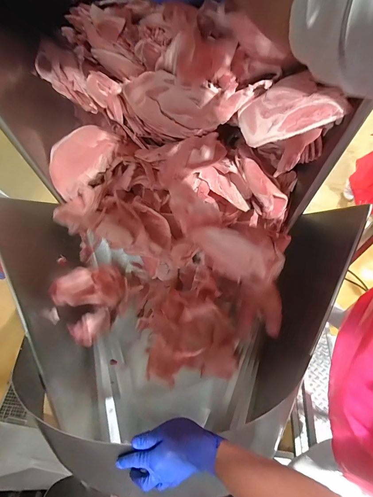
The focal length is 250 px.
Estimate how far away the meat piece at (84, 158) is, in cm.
65.8
